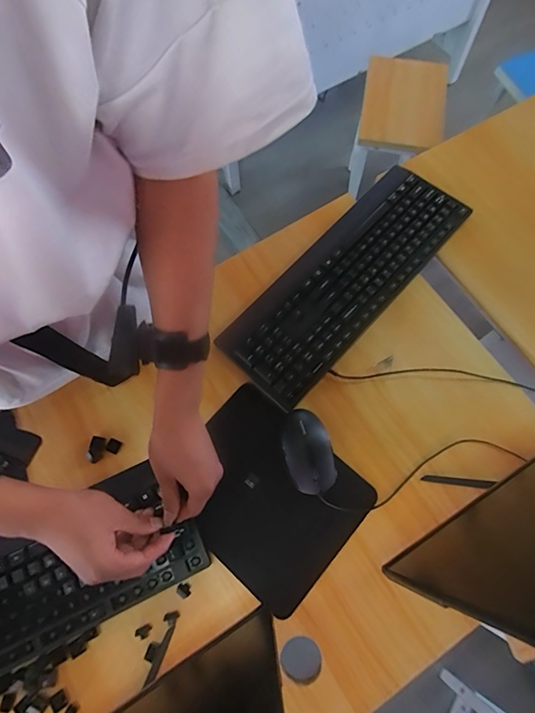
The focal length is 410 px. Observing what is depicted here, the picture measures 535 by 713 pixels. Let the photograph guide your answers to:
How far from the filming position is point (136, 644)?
0.488 m

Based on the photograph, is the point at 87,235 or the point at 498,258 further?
the point at 498,258

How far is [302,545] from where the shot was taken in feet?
1.706

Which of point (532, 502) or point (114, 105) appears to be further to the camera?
point (532, 502)

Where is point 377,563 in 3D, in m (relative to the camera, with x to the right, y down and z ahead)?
(0.135, 0.255, 0.508)

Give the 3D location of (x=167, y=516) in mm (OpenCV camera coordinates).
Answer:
(-106, 171, 442)

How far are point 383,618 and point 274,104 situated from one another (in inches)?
21.61

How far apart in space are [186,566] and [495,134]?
0.843 meters

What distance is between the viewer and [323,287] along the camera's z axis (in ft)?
2.015

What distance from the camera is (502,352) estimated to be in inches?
26.68

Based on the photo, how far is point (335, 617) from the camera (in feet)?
1.631

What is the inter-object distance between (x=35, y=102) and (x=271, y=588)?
525mm

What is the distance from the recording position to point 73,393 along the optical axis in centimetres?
59.7

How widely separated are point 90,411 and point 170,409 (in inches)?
9.45

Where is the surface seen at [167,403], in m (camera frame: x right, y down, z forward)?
(-0.097, 0.046, 0.403)

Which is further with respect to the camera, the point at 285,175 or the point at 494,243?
the point at 285,175

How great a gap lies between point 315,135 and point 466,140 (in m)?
1.004

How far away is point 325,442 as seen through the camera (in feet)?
1.780

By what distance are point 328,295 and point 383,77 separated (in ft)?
3.198

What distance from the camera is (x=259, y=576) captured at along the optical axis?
1.672 feet

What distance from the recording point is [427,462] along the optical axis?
0.550 meters

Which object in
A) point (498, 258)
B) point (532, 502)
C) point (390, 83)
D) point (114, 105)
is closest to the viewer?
point (114, 105)

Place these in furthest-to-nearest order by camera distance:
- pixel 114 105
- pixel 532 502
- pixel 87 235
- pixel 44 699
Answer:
1. pixel 532 502
2. pixel 44 699
3. pixel 87 235
4. pixel 114 105
